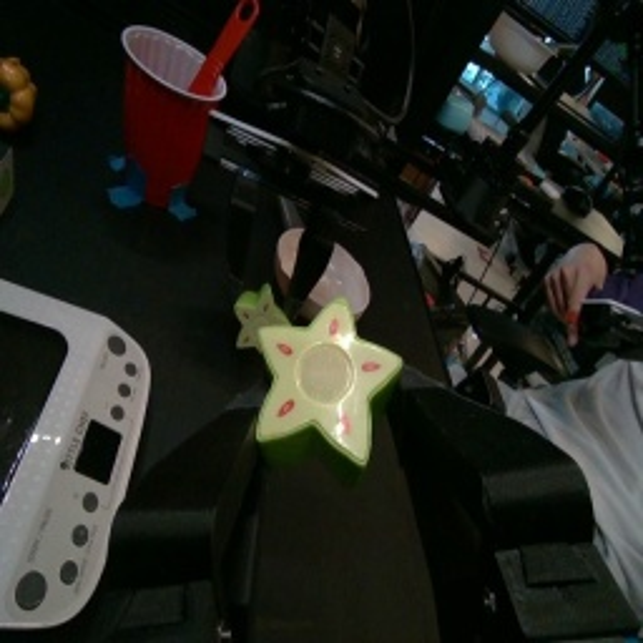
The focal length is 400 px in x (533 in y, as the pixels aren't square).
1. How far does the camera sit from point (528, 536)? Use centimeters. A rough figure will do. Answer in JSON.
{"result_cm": 7}
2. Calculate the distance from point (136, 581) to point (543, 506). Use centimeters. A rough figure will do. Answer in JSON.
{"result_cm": 7}
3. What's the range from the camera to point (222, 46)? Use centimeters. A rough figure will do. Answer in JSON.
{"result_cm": 45}
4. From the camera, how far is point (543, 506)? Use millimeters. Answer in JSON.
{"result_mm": 73}
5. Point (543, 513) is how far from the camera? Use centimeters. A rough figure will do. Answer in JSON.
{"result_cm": 7}
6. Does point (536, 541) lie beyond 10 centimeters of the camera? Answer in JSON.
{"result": false}
